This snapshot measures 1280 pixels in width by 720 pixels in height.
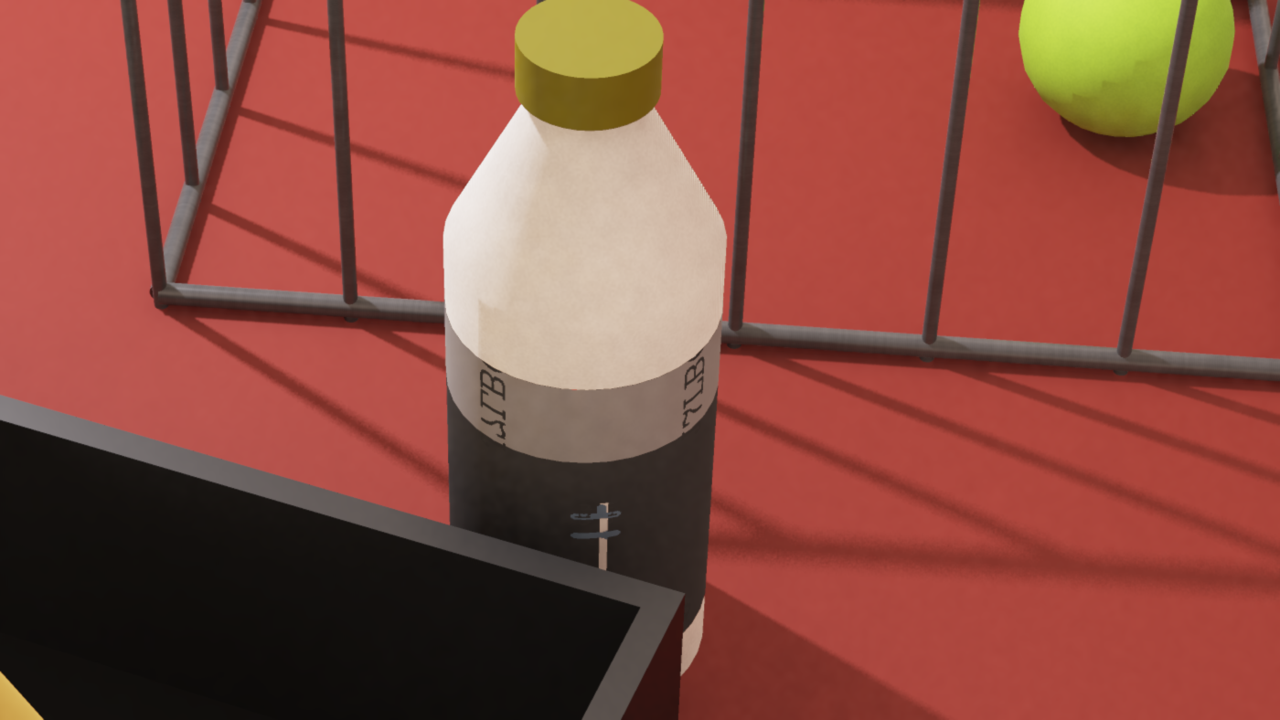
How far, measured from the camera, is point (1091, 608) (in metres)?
0.690

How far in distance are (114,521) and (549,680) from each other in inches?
4.12

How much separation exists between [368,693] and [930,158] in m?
0.276

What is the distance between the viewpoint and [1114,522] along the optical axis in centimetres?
71.2

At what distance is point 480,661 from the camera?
611mm

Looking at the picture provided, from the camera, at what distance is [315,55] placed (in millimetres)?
855

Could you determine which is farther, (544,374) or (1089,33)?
(1089,33)

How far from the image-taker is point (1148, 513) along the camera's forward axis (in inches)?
28.16

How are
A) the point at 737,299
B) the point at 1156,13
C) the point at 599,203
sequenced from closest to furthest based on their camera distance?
the point at 599,203, the point at 737,299, the point at 1156,13

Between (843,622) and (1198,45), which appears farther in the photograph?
(1198,45)

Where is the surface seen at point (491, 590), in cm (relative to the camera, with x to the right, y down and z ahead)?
(-3.1, 4.9, 59.5)

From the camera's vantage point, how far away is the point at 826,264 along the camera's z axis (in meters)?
0.787

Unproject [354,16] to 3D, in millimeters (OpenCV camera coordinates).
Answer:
(-88, -106, 871)

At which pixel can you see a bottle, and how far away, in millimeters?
(587, 314), 579 millimeters

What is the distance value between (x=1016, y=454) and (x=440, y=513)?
0.150m

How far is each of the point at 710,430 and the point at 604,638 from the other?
0.060 metres

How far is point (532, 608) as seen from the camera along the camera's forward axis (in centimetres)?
59.4

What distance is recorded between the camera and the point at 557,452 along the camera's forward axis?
1.981 feet
